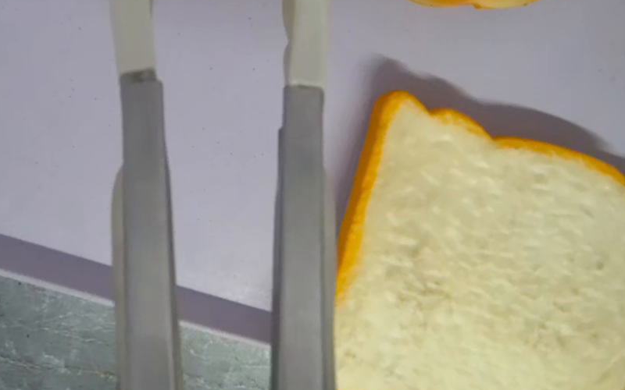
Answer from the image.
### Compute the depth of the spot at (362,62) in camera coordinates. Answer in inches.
Somewhere near 7.9 inches.

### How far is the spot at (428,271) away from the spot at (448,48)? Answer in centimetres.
Around 7.8 centimetres, point to point.

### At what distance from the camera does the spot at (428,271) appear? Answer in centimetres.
About 20.9 centimetres from the camera.

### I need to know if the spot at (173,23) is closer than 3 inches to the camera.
No.

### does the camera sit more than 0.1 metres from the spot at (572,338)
Yes.

